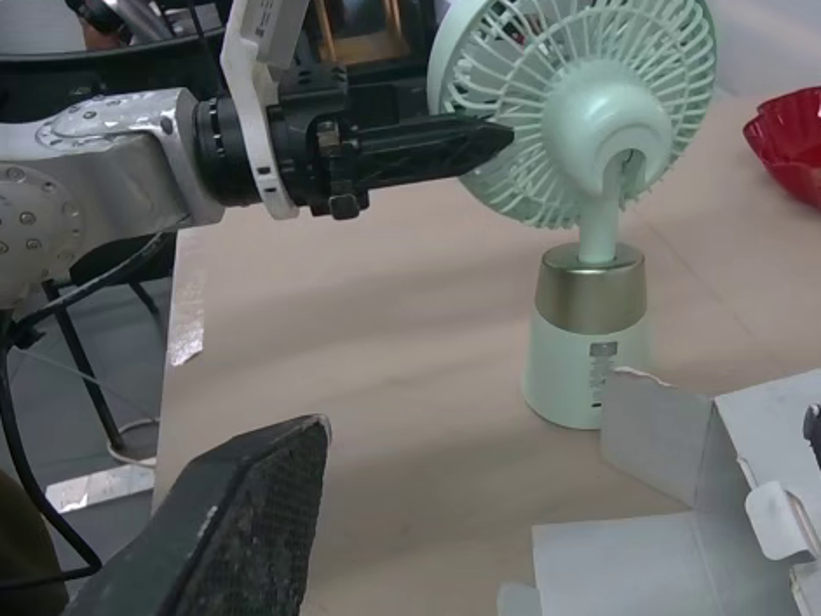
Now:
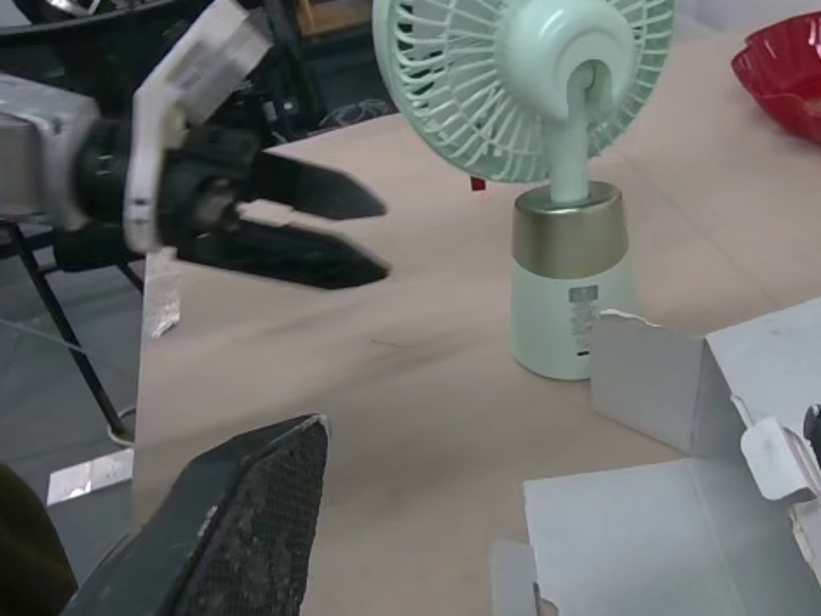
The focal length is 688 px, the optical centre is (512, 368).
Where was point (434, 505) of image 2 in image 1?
[446, 544]
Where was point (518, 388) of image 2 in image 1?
[530, 434]
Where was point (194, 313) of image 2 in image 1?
[216, 341]
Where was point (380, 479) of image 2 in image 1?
[394, 515]
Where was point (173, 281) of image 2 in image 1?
[197, 310]
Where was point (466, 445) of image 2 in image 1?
[478, 487]
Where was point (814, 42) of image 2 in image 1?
out of view
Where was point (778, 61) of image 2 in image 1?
[787, 130]
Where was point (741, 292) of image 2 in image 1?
[746, 352]
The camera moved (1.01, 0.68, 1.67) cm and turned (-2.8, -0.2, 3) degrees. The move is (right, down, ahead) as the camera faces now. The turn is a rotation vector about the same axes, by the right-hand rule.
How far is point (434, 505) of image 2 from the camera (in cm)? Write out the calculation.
Match in image 1: (446, 544)
Lens distortion: small
Corrected for the turn = (446, 544) rotated by (2.8, 0.2, -3) degrees = (457, 512)
Disparity in x = 457 − 434 = 23 px
Pixels from centre = 457 − 512 = -55 px
Depth = (focal length × move right − pixels from centre × move ahead) / disparity = (688 × 1.01 − (-55) × 1.67) / 23 = (694.88 − (-91.85)) / 23 = 786.73 / 23 = 34.2 cm
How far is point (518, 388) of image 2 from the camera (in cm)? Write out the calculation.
Match in image 1: (530, 434)
Lens distortion: small
Corrected for the turn = (530, 434) rotated by (2.8, 0.2, -3) degrees = (535, 399)
Disparity in x = 535 − 518 = 17 px
Pixels from centre = 535 − 512 = 23 px
Depth = (focal length × move right − pixels from centre × move ahead) / disparity = (688 × 1.01 − 23 × 1.67) / 17 = (694.88 − 38.41) / 17 = 656.47 / 17 = 38.6 cm
